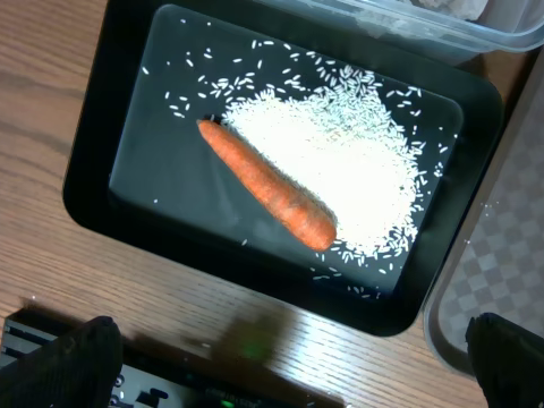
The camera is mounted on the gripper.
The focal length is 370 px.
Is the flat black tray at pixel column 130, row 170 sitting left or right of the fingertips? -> Should be left.
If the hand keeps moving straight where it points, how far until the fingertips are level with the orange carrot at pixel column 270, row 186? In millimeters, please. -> Approx. 179 millimeters.
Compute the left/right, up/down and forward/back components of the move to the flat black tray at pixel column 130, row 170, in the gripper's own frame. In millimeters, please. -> Move the gripper 131 millimeters left, 34 millimeters down and 211 millimeters forward.
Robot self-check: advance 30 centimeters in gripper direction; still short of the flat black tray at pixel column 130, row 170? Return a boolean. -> false
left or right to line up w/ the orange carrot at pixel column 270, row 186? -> Left, I think.
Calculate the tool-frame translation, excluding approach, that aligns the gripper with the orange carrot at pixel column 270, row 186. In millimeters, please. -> In the gripper's own frame, pointing the fingers straight at the orange carrot at pixel column 270, row 186 calls for a shift of 15 millimeters left and 35 millimeters down.
